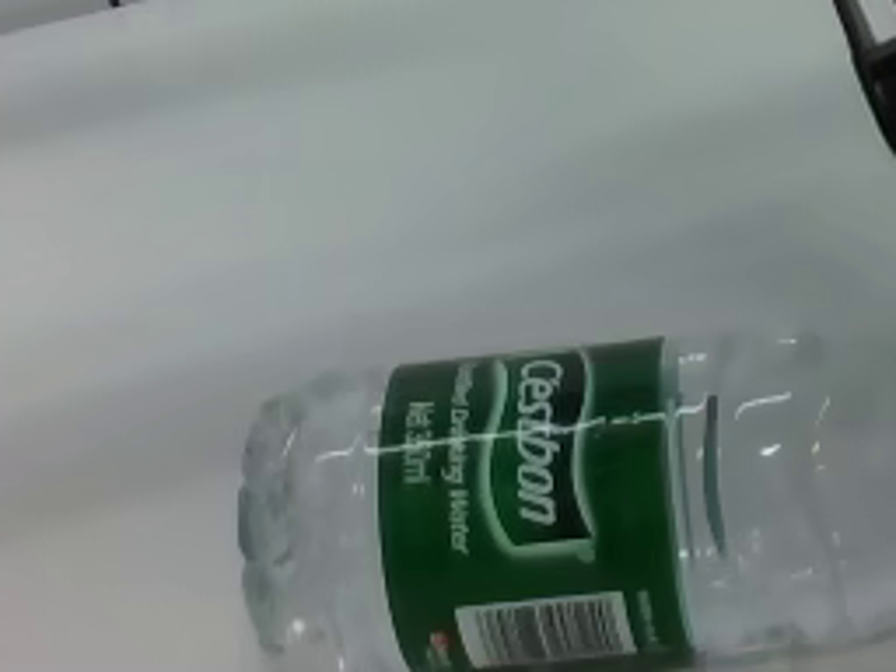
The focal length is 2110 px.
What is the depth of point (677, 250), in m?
0.604
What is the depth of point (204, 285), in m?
0.622
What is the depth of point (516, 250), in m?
0.618
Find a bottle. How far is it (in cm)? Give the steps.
Location: (652, 502)
Endpoints: (691, 340), (720, 657)
Span in pixels = √((720 - 691)² + (657 - 340)²) = 318 px
Actual span ≈ 6.0 cm
Distance from the camera = focal length · actual span / span in pixels = 2110 · 6.0 / 318 = 39.8 cm
